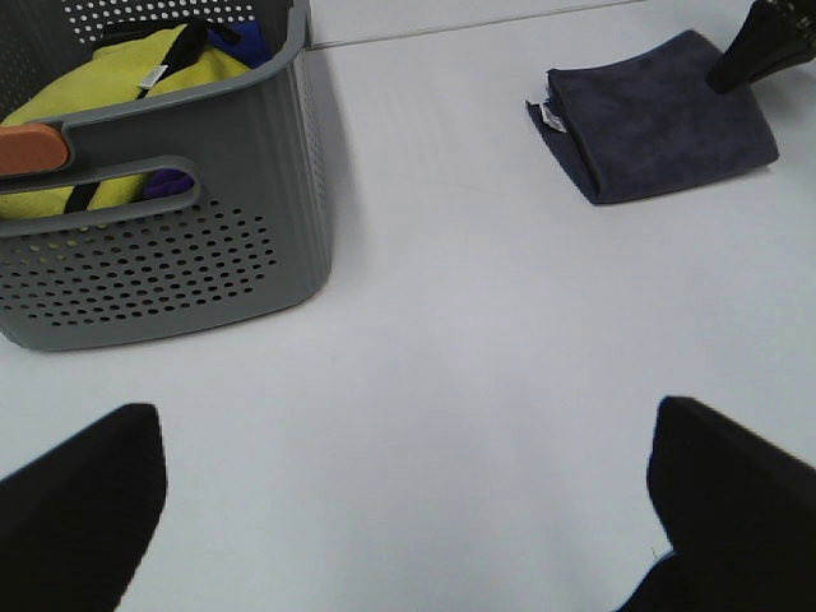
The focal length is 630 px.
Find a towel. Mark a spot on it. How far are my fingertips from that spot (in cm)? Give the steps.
Where the fingertips would meet: at (405, 443), depth ≈ 12.1 cm
Towel: at (657, 115), depth ≈ 52.7 cm
Ahead = object depth - fingertip depth = 52.7 - 12.1 = 40.6 cm
Right of the fingertips ≈ 20.9 cm
Down from the fingertips ≈ -16.7 cm
Straight-line distance = √(ahead² + right² + down²) = √(40.6² + 20.9² + (-16.7)²) = 48.6 cm
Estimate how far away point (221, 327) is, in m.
0.435
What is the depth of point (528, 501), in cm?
34.9
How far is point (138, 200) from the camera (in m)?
0.371
